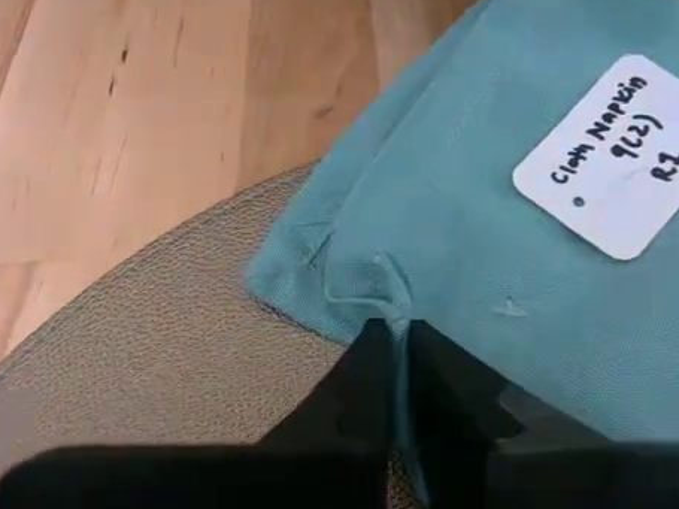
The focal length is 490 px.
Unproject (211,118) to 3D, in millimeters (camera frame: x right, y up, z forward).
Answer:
(-40, 43, 153)

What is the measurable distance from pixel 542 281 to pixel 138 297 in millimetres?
101

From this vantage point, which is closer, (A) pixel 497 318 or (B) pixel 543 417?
(B) pixel 543 417

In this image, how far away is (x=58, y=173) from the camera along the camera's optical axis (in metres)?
0.149

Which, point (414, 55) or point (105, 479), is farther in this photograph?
point (414, 55)

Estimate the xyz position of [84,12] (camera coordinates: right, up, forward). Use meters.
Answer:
(-0.096, 0.091, 0.183)

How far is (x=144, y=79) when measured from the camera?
0.164 meters

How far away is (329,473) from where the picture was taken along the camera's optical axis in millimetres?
35

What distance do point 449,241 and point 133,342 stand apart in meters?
0.083

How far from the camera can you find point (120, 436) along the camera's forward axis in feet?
0.362

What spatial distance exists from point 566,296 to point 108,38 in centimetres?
17.4

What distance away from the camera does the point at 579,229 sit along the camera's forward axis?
4.66 inches

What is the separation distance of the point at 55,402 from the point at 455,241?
104mm

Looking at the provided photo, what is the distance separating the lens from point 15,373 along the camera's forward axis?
0.394ft

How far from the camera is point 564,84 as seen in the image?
133mm

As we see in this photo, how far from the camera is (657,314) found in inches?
4.31

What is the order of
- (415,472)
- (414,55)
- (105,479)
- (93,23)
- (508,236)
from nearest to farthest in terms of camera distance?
(105,479) < (415,472) < (508,236) < (414,55) < (93,23)

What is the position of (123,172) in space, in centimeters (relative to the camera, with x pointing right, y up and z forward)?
(-6.5, 2.5, 14.6)

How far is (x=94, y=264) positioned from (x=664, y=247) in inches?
5.77

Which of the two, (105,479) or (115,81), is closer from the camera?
(105,479)

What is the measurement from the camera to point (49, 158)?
5.97 inches

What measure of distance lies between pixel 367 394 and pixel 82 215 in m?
0.110

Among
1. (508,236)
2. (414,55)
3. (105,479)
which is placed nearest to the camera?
(105,479)
